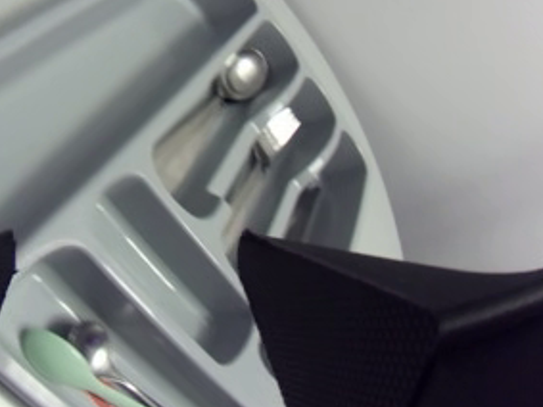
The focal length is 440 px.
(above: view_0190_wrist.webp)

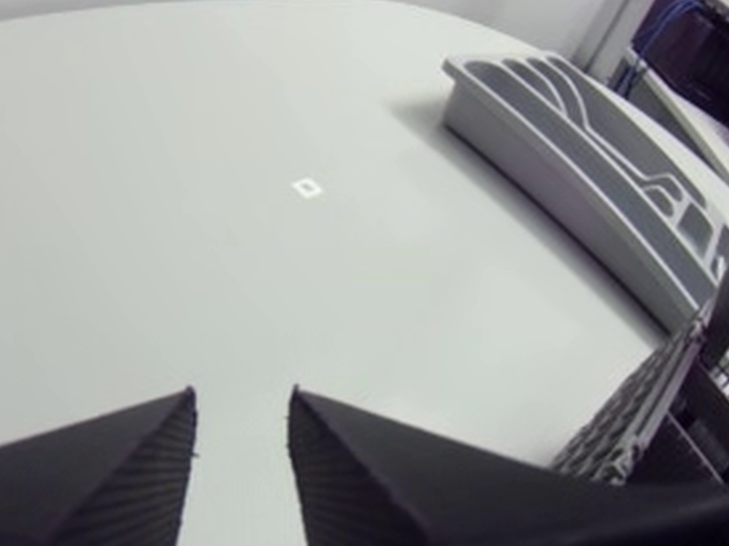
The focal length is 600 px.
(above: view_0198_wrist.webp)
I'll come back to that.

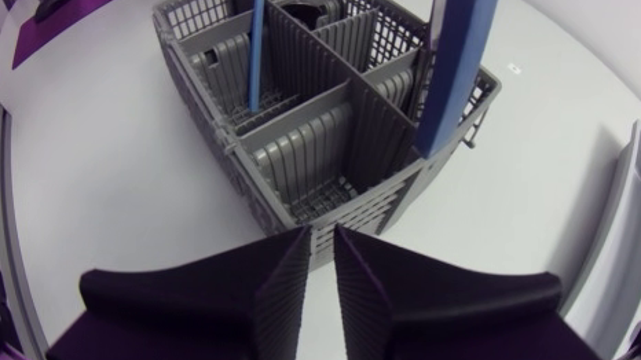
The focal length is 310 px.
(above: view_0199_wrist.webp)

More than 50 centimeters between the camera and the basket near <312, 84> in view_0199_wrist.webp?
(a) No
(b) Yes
(a)

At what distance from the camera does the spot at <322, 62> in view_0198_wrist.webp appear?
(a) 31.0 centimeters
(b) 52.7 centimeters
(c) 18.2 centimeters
(b)

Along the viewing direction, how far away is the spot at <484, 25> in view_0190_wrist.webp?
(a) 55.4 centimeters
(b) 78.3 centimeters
(a)

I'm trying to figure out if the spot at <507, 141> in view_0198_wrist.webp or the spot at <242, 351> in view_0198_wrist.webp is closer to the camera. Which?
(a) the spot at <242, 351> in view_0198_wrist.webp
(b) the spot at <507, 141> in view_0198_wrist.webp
(a)

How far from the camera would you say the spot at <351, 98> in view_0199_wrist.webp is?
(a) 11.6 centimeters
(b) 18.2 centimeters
(b)

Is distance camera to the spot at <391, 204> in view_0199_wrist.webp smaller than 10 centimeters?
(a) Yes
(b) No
(b)

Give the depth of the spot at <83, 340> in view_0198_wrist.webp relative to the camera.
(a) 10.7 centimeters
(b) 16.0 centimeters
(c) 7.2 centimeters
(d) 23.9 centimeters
(d)

